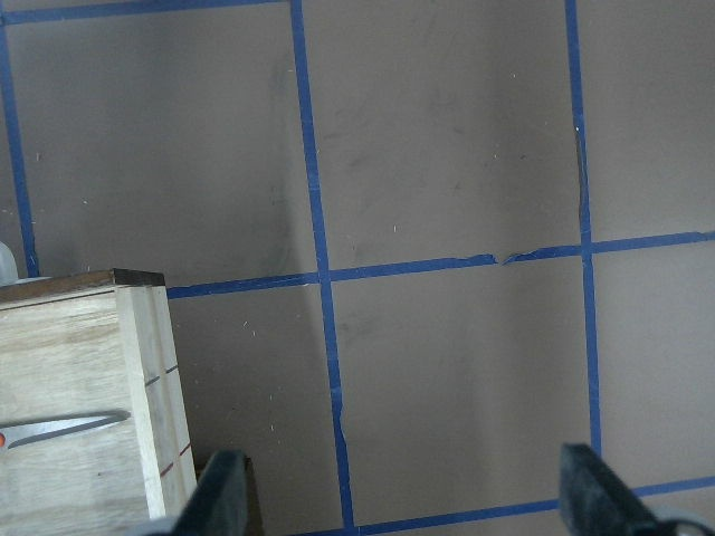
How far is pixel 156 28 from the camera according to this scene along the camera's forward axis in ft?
1.38

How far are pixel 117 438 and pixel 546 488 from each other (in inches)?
15.00

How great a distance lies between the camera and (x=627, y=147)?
0.46 metres

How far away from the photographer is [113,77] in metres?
0.42

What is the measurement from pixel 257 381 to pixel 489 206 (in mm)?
257

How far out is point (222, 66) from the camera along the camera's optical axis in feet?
1.41

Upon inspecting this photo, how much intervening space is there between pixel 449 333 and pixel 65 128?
0.37m

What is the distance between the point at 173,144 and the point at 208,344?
0.17 m

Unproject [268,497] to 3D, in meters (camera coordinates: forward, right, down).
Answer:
(0.472, -0.082, 0.207)

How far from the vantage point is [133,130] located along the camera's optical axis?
430 mm

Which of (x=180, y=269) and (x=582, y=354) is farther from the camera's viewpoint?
(x=582, y=354)

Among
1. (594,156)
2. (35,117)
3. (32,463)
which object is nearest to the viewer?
(32,463)

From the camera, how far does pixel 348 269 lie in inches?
17.91

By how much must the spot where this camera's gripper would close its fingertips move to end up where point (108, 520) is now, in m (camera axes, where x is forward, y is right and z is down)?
(0.174, -0.174, 0.105)

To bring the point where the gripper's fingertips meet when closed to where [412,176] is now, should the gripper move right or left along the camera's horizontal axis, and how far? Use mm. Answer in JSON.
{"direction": "right", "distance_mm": 35}

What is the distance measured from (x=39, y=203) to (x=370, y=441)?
351 millimetres

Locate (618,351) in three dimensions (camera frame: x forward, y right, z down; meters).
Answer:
(0.481, 0.241, 0.076)

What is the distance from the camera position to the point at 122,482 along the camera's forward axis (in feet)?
1.10

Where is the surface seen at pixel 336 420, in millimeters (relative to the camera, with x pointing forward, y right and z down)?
(469, -20, 136)

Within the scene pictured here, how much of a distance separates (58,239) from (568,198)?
17.36 inches

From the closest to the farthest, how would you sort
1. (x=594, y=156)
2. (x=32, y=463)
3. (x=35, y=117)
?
(x=32, y=463) < (x=35, y=117) < (x=594, y=156)

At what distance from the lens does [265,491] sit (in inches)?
18.54

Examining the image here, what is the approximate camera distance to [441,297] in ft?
1.52

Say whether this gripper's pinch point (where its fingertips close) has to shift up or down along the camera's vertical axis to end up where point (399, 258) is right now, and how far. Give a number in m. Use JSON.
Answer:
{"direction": "up", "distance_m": 0.068}

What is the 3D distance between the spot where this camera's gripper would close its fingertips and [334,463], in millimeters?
336

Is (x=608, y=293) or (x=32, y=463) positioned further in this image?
(x=608, y=293)

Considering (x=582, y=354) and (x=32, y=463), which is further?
(x=582, y=354)
